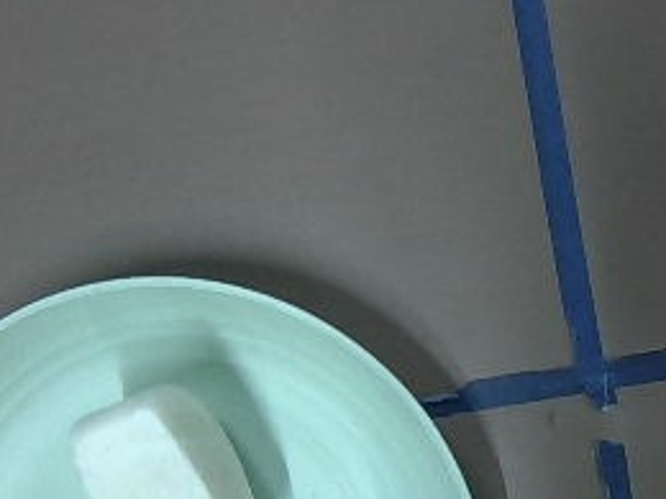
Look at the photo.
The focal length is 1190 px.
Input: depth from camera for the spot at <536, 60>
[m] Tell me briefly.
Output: The distance between the lens and the spot at <536, 60> is 0.380 meters.
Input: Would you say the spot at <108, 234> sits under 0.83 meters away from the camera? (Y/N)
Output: Y
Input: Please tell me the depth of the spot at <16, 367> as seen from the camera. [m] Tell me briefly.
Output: In this image, the depth of the spot at <16, 367> is roughly 0.395 meters.
